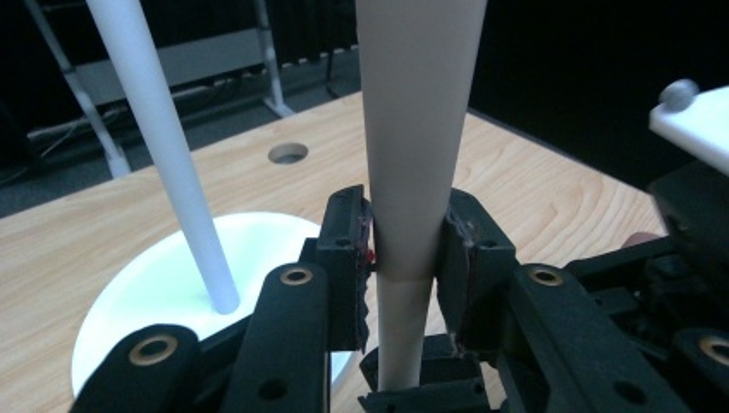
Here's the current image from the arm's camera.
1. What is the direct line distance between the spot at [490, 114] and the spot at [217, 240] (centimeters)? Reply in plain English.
The distance separating the spot at [490, 114] and the spot at [217, 240] is roughly 153 centimeters.
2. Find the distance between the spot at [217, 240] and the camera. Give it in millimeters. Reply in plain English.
The spot at [217, 240] lies at roughly 243 millimeters from the camera.
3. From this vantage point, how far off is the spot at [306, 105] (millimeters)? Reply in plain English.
The estimated depth of the spot at [306, 105] from the camera is 1897 millimeters.
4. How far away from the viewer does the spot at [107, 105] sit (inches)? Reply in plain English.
Along the camera's viewing axis, the spot at [107, 105] is 70 inches out.
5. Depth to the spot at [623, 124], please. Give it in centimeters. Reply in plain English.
Along the camera's viewing axis, the spot at [623, 124] is 119 centimeters out.
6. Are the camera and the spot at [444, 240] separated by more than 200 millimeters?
No
